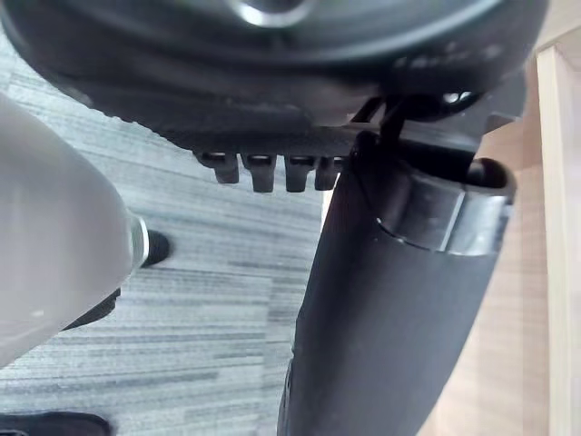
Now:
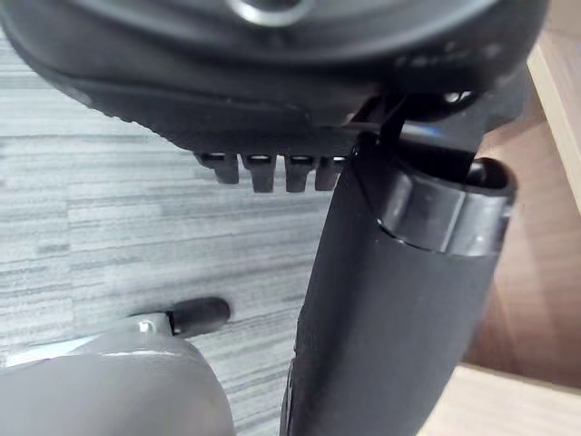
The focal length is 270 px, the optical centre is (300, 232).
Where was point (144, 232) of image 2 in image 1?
[93, 139]
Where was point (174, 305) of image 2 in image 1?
hidden
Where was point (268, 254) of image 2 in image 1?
[226, 211]
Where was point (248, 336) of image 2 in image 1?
[178, 288]
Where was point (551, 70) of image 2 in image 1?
[556, 94]
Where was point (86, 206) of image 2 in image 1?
[34, 88]
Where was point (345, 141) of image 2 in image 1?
on the gripper
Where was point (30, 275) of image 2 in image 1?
out of view
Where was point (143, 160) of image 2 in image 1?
hidden
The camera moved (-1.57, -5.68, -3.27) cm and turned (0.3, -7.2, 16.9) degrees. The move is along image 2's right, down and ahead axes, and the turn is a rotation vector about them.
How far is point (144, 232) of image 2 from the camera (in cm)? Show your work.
In image 1: (93, 139)
Lens distortion: small
Corrected for the turn = (93, 139) rotated by (-0.3, 7.2, -16.9) degrees = (127, 202)
Disparity in y = 202 - 232 = -30 px
Pixels from centre = 202 - 232 = -30 px
Depth = (focal length * move down - pixels from centre * move ahead) / disparity = (270 * (-5.68) - (-30) * (-3.27)) / (-30) = (-1533.6 - 98.1) / (-30) = -1631.7 / (-30) = 54.4 cm
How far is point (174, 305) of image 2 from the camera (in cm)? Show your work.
In image 1: hidden, so can't triangulate
Estimated depth ~ 54.3 cm
